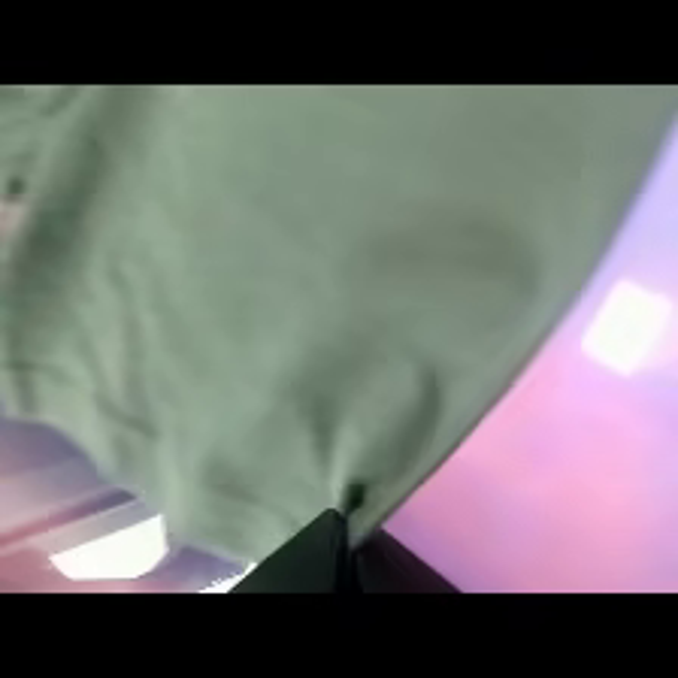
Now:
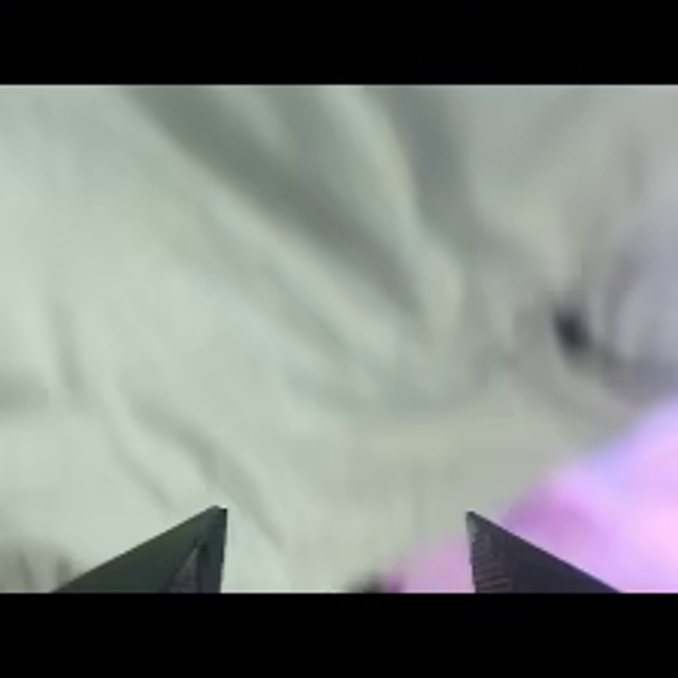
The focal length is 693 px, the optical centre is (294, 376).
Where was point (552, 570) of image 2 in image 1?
on the gripper
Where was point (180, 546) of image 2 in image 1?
on the gripper
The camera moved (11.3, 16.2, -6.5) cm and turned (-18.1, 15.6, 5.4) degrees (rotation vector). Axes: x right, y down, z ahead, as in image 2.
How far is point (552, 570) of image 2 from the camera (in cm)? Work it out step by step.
In image 1: it moves with the camera, so can't triangulate
Depth ≈ 12.5 cm
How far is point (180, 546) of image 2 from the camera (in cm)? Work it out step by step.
In image 1: it moves with the camera, so can't triangulate
Depth ≈ 13.6 cm
